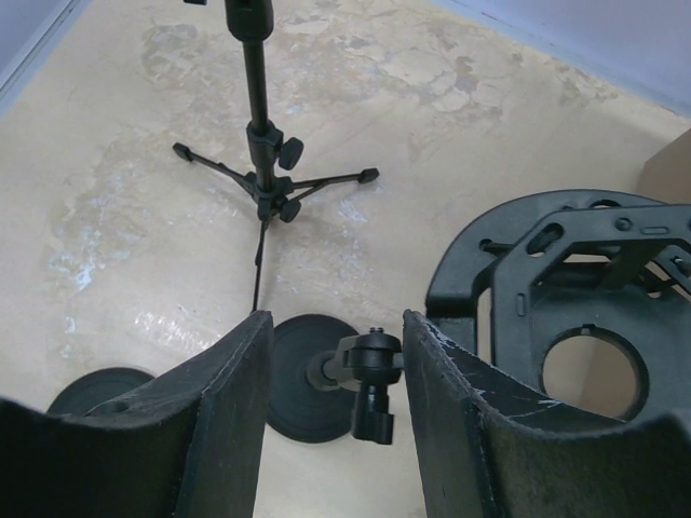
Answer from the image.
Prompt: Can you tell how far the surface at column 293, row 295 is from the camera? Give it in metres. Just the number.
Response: 0.433

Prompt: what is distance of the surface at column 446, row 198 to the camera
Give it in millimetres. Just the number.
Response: 480

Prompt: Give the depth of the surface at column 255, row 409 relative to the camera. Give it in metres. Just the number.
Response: 0.113

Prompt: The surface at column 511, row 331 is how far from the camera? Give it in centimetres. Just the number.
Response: 12.3

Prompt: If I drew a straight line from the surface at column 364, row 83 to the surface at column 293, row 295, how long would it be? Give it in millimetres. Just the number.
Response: 244

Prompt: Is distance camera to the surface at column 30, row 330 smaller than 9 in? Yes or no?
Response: No

